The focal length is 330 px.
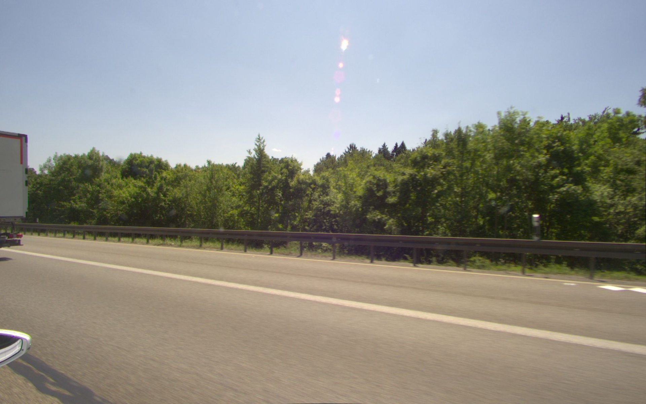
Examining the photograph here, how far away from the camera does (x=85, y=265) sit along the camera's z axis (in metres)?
9.23

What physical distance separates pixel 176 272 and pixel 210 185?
1669 cm

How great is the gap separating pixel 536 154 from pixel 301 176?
1317 cm

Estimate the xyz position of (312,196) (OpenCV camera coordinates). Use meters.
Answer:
(-0.74, -0.72, 21.84)

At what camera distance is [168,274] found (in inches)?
307

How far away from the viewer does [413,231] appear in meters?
15.2

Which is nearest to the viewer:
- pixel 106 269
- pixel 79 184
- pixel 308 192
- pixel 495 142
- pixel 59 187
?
pixel 106 269

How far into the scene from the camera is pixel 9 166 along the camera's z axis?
10183 mm

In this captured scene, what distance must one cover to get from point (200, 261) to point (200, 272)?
74.5 inches

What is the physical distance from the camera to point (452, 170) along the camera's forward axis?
12826 millimetres

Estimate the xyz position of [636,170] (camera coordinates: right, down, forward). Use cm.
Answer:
(1458, -167, 1541)

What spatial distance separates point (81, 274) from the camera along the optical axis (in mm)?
7810

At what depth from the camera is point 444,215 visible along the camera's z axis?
14.0 metres

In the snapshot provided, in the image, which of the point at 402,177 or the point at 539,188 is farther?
the point at 539,188

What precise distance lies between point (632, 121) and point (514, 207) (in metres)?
8.28

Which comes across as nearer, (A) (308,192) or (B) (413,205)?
(B) (413,205)

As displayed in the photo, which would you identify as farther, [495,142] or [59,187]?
[59,187]

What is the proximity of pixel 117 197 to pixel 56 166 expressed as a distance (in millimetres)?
16440

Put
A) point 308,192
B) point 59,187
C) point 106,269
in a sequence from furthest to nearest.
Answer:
point 59,187 → point 308,192 → point 106,269

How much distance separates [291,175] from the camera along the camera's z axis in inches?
926

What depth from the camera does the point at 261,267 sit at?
28.7 ft

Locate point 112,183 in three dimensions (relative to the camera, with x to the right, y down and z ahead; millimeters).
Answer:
(-20586, -2250, 32180)

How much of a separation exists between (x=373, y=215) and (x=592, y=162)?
1255cm
